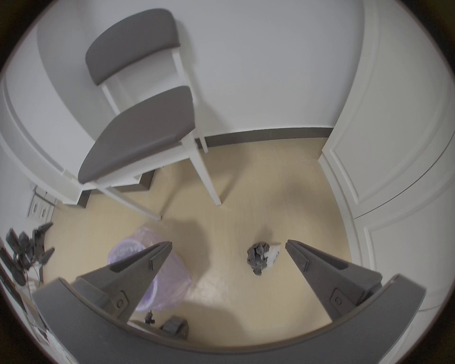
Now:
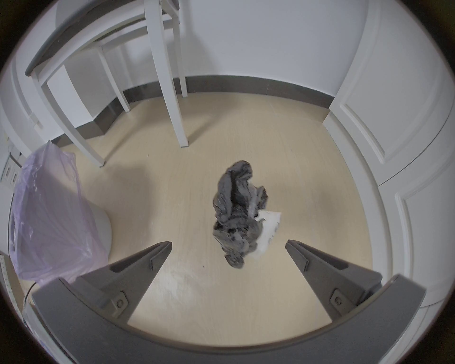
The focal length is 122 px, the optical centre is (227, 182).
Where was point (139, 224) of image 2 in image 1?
[202, 258]
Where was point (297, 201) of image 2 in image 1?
[292, 235]
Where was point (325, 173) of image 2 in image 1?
[315, 210]
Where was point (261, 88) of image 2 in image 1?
[266, 136]
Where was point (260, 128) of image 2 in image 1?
[267, 182]
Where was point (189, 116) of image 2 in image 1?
[216, 176]
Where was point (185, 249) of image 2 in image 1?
[231, 268]
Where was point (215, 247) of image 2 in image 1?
[247, 266]
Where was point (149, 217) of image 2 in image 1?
[207, 253]
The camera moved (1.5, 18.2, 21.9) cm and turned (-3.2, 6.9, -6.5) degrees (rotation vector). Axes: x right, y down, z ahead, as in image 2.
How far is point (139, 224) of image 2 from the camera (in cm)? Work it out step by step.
In image 1: (202, 258)
Lens distortion: too large to triangulate
Depth by eye ~ 25.1 cm
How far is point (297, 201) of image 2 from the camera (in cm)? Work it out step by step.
In image 1: (292, 235)
Lens distortion: too large to triangulate
Depth by eye ~ 29.5 cm
